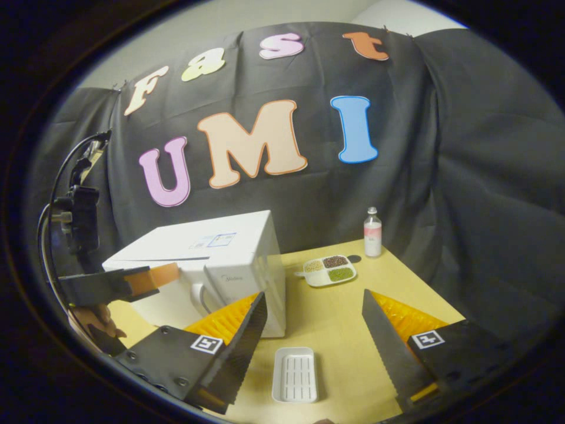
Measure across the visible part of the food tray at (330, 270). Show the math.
Actual span ≈ 16.2 cm
Edge pixels: (302, 276), (352, 266)
Span in the image = √((352 − 302)² + (276 − 266)²) = 51 px
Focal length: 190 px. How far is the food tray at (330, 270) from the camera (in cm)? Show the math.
Depth = focal length × actual span / span in the image = 190 × 16.2 / 51 = 60.4 cm
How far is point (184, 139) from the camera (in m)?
0.541
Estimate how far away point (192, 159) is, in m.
0.574
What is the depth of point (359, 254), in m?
0.660
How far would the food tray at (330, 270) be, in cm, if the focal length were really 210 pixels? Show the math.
Depth = focal length × actual span / span in the image = 210 × 16.2 / 51 = 66.7 cm
